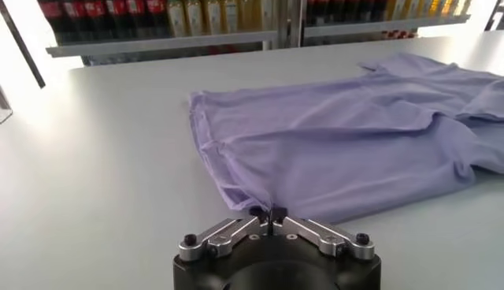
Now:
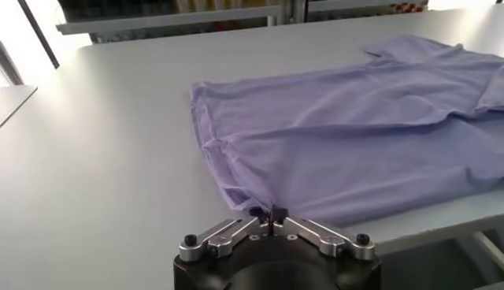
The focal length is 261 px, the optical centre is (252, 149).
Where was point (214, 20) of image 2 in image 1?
[210, 44]
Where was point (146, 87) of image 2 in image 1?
[138, 110]
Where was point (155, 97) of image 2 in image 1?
[148, 122]
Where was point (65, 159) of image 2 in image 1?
[37, 195]
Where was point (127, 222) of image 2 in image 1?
[108, 280]
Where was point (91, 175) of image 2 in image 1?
[67, 215]
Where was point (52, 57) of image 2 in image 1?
[39, 79]
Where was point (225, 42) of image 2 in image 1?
[223, 65]
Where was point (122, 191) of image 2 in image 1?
[104, 237]
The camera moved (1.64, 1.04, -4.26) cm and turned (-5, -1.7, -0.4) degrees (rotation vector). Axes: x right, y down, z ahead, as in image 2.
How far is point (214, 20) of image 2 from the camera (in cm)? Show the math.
Same point in image 1: (210, 44)
Lens distortion: small
With the camera's turn undone = (210, 44) rotated by (5, 1.7, 0.4) degrees = (217, 17)
Shift in x = 217 - 214 = 3 px, too small to triangulate
Depth by eye ≈ 106.8 cm
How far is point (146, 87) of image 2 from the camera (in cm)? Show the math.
Same point in image 1: (138, 110)
Lens distortion: small
With the camera's turn undone = (138, 110) rotated by (5, 1.7, 0.4) degrees = (146, 86)
Shift in y = 86 - 87 = -1 px, too small to triangulate
Depth by eye ≈ 45.9 cm
